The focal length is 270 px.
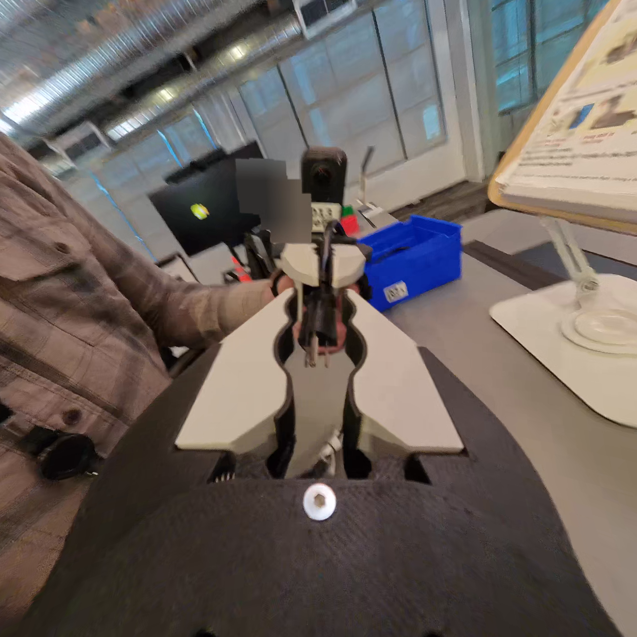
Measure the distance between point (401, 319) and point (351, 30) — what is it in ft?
17.722

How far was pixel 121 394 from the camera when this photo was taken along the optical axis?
0.268 meters

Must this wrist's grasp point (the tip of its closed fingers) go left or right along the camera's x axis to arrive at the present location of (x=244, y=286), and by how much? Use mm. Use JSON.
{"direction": "left", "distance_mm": 105}

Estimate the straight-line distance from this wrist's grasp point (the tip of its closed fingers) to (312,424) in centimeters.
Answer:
27.1

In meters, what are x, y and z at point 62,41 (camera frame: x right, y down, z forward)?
(-2.104, -2.278, 2.196)

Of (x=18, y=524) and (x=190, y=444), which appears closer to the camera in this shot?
(x=190, y=444)

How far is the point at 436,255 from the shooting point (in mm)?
488

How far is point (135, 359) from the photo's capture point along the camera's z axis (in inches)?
11.95

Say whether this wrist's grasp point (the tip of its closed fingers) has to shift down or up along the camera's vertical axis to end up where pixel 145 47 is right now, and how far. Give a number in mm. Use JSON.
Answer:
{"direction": "up", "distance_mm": 2443}

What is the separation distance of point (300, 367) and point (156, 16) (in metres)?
3.462

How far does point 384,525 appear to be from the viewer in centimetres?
4.7

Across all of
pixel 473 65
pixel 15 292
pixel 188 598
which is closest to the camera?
pixel 188 598

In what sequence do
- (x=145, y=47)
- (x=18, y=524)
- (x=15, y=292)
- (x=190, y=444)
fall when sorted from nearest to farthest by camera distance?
(x=190, y=444) < (x=18, y=524) < (x=15, y=292) < (x=145, y=47)

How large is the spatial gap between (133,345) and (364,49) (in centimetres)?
555.1

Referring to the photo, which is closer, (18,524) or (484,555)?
(484,555)

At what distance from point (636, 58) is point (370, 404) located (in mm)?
403

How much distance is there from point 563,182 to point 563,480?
0.270 meters

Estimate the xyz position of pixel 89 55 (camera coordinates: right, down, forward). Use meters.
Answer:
(-2.041, -2.339, 2.377)

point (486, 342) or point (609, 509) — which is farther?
point (486, 342)

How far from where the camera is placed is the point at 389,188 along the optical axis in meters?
4.870

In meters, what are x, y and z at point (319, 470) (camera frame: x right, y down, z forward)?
(0.001, 0.155, 0.272)

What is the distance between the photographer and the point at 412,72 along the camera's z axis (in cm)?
413.9

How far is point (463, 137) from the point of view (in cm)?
443.0

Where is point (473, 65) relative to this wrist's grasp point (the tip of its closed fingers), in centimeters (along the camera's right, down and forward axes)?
(224.9, -366.3, 373.3)

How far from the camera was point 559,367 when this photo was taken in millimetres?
292

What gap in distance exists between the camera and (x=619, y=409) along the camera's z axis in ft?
0.785

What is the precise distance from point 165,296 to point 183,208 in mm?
3821
